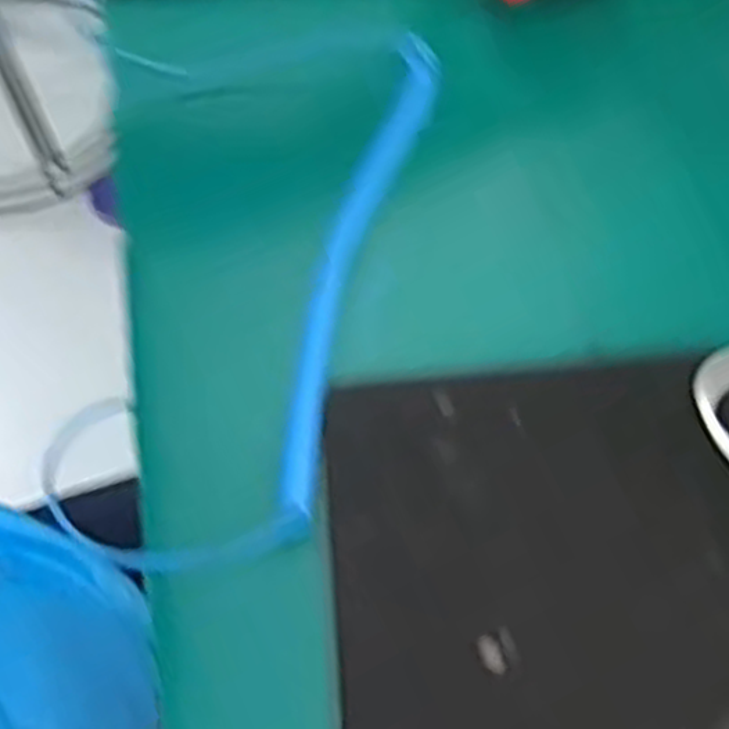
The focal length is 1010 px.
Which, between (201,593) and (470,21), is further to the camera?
(470,21)

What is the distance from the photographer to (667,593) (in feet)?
0.989

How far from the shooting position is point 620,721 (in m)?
0.294

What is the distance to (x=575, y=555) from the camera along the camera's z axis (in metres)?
0.309

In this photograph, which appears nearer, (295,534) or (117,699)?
(295,534)

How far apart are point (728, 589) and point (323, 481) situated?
12.8 centimetres

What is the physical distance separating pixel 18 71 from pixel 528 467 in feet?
3.996

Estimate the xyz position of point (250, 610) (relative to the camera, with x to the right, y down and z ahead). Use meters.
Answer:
(-0.034, 0.074, 0.316)

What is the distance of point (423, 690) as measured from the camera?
0.991 ft

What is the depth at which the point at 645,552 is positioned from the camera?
0.306 metres

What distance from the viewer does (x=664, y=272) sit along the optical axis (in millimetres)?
444

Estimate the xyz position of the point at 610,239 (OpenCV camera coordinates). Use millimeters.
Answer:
(111, -56, 446)

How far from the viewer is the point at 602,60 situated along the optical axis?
426 millimetres

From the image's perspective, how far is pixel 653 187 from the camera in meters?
0.438

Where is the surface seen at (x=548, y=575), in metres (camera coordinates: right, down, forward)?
(0.056, 0.064, 0.308)

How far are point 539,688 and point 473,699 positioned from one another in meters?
0.020

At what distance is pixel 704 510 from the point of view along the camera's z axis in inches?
12.12

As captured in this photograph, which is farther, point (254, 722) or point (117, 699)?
point (117, 699)

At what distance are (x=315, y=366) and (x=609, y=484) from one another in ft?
0.339

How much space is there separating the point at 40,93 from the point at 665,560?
4.199 feet

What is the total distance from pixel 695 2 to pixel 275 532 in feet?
0.954
